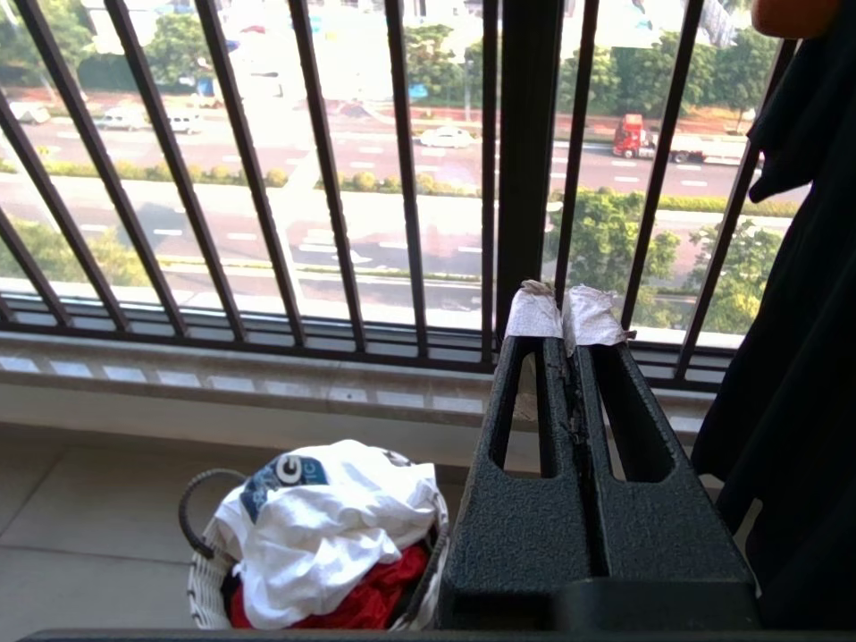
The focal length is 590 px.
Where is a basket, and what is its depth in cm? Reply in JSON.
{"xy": [212, 564], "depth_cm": 90.9}
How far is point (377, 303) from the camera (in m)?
1.187
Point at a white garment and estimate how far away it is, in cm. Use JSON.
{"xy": [343, 511], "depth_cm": 84.1}
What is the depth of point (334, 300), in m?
1.192
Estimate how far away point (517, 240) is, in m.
1.029
